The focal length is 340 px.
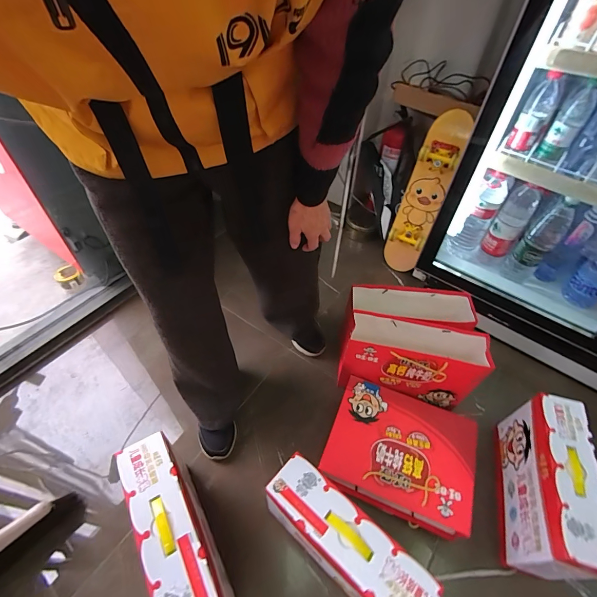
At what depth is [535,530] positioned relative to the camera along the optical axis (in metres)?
0.661

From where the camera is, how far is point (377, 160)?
1351mm

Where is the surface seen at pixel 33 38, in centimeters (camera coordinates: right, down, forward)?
(-13.3, -13.1, 17.3)

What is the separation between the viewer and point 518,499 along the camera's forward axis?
0.739 meters

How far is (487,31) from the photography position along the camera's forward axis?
1.065 meters

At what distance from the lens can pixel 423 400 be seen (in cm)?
92.5

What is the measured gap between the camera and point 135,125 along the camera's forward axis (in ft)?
1.164

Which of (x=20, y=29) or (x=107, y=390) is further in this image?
(x=107, y=390)

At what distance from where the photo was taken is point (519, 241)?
1.054 meters

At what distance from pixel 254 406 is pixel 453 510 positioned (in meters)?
0.553

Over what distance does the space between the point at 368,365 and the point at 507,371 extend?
0.620 m

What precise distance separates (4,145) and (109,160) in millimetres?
640

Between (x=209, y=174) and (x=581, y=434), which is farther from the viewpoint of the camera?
(x=581, y=434)

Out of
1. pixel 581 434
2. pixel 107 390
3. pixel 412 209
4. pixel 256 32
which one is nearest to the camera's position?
pixel 256 32

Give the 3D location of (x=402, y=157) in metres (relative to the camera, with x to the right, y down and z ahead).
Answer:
(0.412, -0.555, 1.321)

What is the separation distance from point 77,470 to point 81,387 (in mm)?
880

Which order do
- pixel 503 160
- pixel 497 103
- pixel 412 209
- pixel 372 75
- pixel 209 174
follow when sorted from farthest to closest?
pixel 412 209 → pixel 503 160 → pixel 497 103 → pixel 209 174 → pixel 372 75

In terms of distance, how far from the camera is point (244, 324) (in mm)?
1136

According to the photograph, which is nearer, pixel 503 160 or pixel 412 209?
pixel 503 160

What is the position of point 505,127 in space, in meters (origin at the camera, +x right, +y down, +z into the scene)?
(0.548, -0.452, 0.879)

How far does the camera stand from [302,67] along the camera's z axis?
36.6 cm

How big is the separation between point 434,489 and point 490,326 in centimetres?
60.0

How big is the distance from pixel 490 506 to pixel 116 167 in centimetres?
113.8
